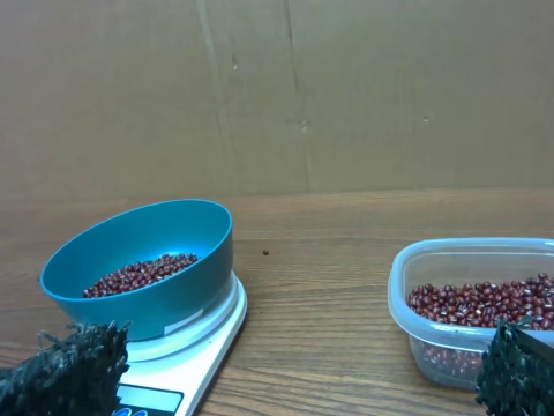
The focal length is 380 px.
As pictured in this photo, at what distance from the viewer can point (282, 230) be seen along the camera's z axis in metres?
0.54

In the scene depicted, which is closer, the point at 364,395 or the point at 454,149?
the point at 364,395

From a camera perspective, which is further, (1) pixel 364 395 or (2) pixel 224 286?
(2) pixel 224 286

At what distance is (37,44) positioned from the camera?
0.69 meters

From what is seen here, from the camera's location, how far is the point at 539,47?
0.46 m

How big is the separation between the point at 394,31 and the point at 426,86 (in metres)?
0.09

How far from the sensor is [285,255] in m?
0.48

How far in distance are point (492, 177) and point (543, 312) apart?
33.2 cm

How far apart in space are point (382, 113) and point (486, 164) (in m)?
0.18

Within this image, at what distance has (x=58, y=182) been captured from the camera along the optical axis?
819 millimetres

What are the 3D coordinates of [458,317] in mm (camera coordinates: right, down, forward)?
(148, 89, 293)

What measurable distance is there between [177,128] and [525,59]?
0.56 metres

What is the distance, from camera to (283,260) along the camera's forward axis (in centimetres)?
47.3

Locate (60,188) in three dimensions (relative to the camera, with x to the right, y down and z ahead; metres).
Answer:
(-0.453, -0.040, 0.826)

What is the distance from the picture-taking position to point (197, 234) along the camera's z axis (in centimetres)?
42.5

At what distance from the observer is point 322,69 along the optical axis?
0.56 meters

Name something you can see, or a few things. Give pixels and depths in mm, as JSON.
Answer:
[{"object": "scale", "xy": [192, 348], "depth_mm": 329}, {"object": "bowl", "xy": [146, 260], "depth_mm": 428}, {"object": "brown cardboard wall", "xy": [313, 93], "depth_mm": 582}, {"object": "tub", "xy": [515, 305], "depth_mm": 288}]

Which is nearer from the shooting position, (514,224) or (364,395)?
(364,395)
